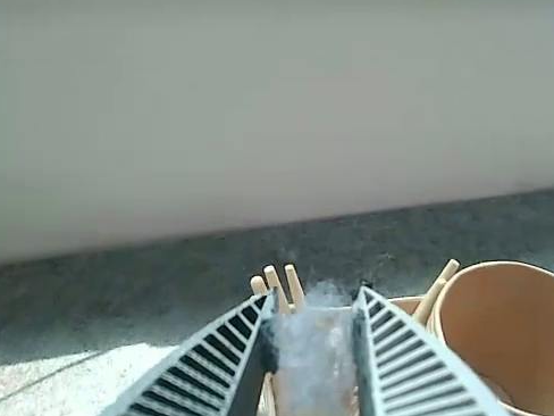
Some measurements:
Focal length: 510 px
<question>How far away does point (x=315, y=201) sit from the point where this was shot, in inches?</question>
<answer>The camera is separated from point (x=315, y=201) by 19.8 inches.</answer>
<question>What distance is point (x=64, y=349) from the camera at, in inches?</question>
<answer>The picture puts point (x=64, y=349) at a depth of 15.5 inches.</answer>
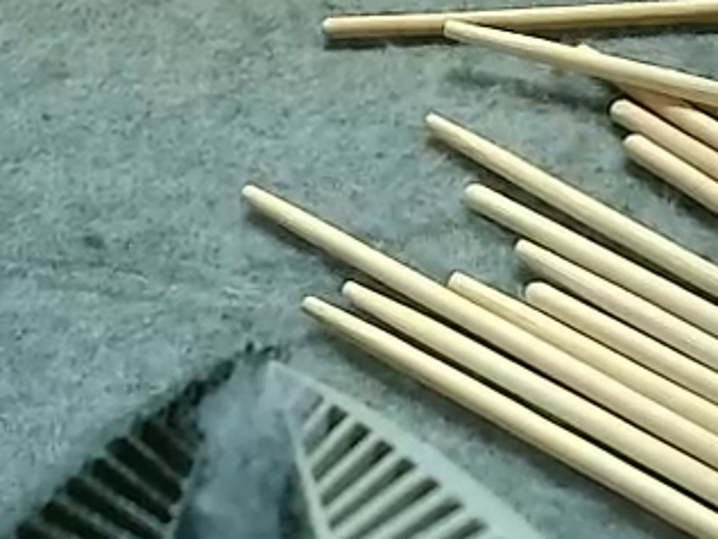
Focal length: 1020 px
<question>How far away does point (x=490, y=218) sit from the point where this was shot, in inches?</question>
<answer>The camera is separated from point (x=490, y=218) by 9.3 inches.</answer>
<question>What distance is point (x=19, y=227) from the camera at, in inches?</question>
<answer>The picture puts point (x=19, y=227) at a depth of 10.1 inches.</answer>
